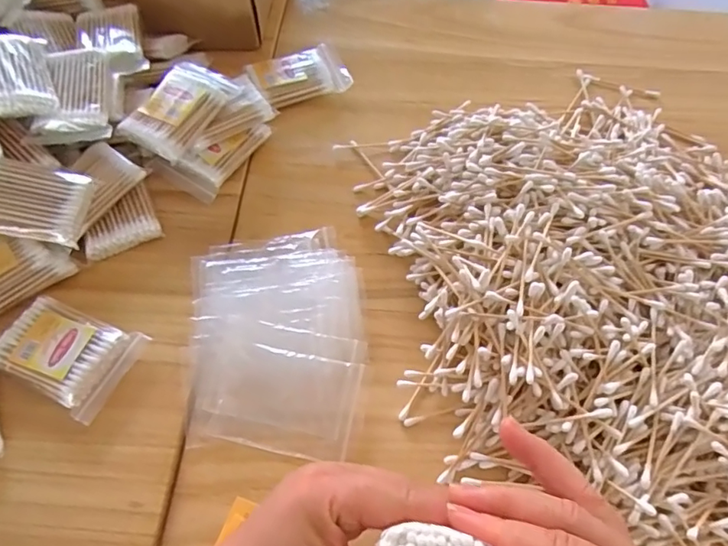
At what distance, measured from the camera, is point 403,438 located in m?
0.348

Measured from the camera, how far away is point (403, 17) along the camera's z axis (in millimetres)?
564

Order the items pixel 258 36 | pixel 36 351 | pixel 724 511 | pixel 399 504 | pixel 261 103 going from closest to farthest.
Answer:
1. pixel 399 504
2. pixel 724 511
3. pixel 36 351
4. pixel 261 103
5. pixel 258 36

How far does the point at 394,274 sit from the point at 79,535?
0.266m

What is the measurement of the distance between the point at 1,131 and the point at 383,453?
0.363 meters

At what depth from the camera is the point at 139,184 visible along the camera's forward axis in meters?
0.423

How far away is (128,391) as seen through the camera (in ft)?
1.144

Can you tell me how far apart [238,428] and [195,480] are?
0.041 meters

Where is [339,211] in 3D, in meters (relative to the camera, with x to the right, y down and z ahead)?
(-0.020, -0.052, 0.438)

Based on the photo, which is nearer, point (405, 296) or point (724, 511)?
point (724, 511)

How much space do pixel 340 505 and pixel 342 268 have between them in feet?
0.625

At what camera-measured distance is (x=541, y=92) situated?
503 mm

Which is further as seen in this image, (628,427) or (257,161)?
(257,161)

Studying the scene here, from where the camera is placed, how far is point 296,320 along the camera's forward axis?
365mm

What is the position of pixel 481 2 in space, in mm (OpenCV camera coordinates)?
(130, -298, 575)

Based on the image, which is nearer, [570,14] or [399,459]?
[399,459]

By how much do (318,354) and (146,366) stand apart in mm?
118

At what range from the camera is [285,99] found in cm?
47.9

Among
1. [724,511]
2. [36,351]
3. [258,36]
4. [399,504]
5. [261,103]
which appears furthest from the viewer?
[258,36]

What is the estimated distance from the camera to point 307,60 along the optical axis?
493 millimetres

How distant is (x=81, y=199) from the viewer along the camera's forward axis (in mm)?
376

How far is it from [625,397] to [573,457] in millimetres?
50

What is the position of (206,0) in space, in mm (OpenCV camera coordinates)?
(-148, -256, 490)
